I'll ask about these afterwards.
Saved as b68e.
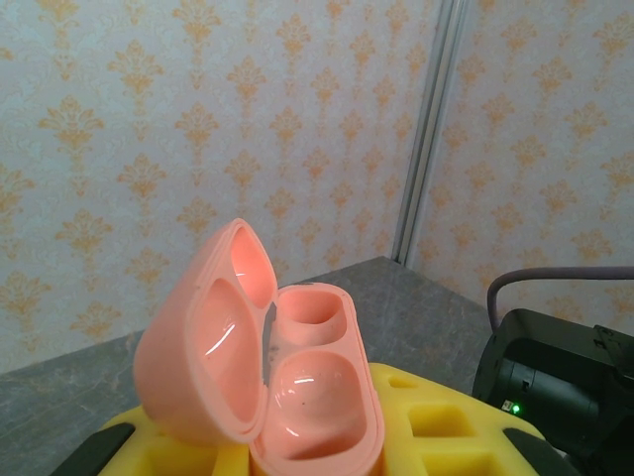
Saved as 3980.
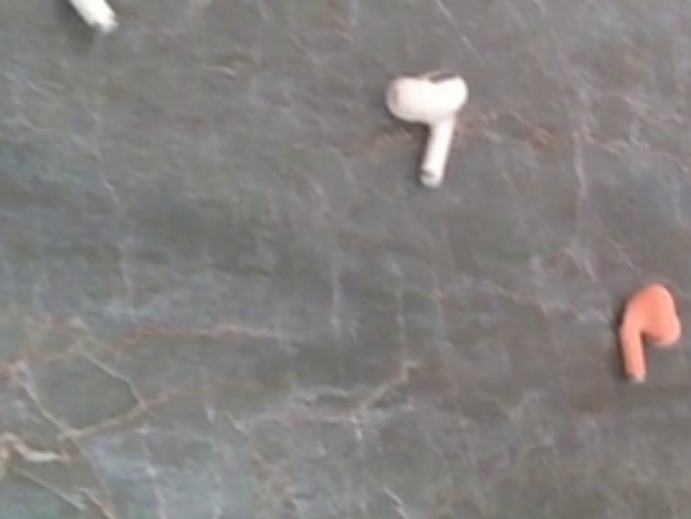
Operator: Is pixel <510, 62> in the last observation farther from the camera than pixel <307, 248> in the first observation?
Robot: Nope
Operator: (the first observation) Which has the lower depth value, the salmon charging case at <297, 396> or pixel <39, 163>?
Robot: The salmon charging case at <297, 396>
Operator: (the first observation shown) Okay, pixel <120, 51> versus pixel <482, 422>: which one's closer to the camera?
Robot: Pixel <482, 422>
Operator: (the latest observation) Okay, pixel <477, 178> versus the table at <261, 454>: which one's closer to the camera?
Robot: The table at <261, 454>
